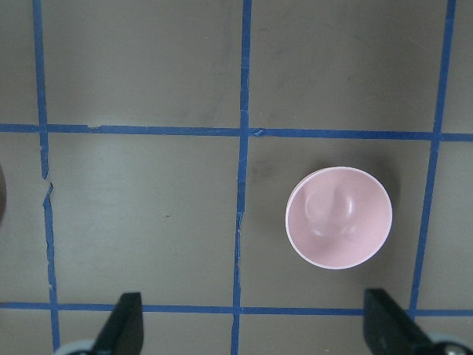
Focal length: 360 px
How far should the hand move laterally to line up with the bowl at (340, 211) in cm? A rough figure will do. Leave out the unit. Count right as positive.
+13
Please estimate how far the bowl at (340, 211) lies ahead of the gripper tips along its pointing axis. (Unit: cm) A rough figure will do. Leave out the unit.
30
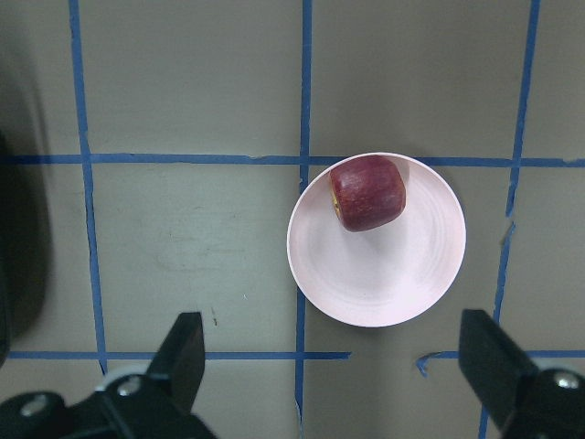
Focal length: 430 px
How far should the hand move laterally to line up with the bowl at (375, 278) in cm? A rough figure will do. Leave out the unit. Use signs: + is right.
+7
Please estimate how far the apple lies ahead of the gripper tips along its pointing axis. (Unit: cm) A rough figure will do. Leave out the unit.
25
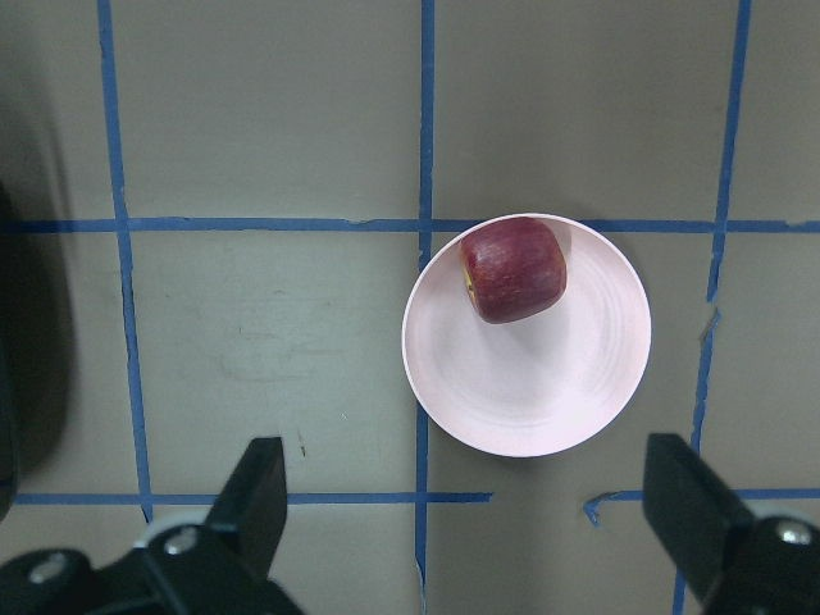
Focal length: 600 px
How far should the hand move laterally to line up with the plate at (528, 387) in cm? A rough figure will do. Leave out the unit. Positive means right.
+7
Please estimate how far the plate lies ahead of the gripper tips along its pointing axis. (Unit: cm) A rough figure will do. Leave out the unit.
33
